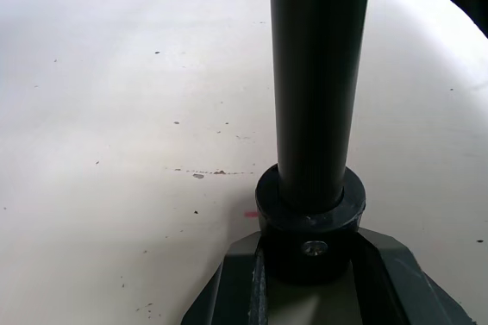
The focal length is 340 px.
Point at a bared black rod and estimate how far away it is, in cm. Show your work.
Position in the image: (319, 125)
Endpoints: (276, 106), (353, 106)
Size in the image = 353 - 276 = 77 px
True size ≈ 1.5 cm
Distance = focal length * true size / size in the image = 340 * 1.5 / 77 = 6.6 cm
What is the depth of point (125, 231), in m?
0.113
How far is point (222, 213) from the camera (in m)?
0.118
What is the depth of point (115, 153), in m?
0.142
